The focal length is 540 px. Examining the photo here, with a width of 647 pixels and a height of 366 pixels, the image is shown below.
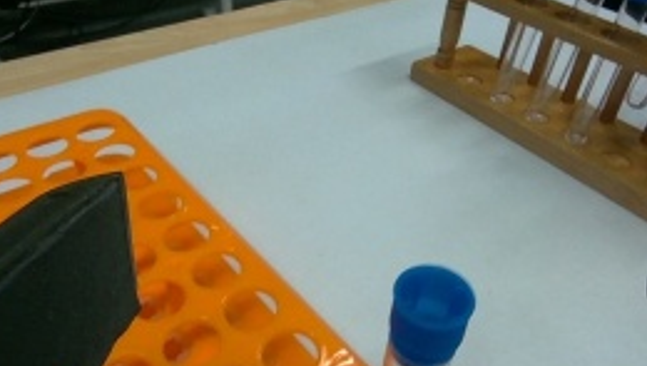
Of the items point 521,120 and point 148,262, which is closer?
point 148,262

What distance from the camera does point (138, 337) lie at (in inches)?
6.89

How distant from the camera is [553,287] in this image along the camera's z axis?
0.26 metres

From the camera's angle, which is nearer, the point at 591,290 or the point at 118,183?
the point at 118,183

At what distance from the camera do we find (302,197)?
308 millimetres

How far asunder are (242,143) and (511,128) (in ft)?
0.59

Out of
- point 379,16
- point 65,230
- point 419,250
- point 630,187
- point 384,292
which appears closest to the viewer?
point 65,230

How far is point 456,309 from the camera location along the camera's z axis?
0.11 metres

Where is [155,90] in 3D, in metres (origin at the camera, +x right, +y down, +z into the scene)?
(-0.120, -0.066, 0.390)

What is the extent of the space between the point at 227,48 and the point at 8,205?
26.4cm

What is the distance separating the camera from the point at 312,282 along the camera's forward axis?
10.22 inches

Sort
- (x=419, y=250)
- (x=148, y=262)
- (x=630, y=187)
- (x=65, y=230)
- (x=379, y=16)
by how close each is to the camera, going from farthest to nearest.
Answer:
(x=379, y=16) → (x=630, y=187) → (x=419, y=250) → (x=148, y=262) → (x=65, y=230)

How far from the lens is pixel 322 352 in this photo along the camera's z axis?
6.86 inches

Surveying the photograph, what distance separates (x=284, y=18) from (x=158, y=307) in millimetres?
420

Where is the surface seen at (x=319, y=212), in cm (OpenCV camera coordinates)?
(-0.2, 1.6, 29.9)

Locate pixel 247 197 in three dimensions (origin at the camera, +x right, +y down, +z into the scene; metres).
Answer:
(-0.042, 0.008, 0.306)

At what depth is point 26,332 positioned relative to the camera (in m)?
0.06

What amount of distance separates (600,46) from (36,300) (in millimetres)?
311

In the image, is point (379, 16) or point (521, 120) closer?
point (521, 120)

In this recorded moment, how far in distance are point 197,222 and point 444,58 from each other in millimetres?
259

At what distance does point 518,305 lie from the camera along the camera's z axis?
25.5 centimetres

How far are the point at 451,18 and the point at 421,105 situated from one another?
0.07 meters

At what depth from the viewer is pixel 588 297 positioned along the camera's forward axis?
26.0 centimetres
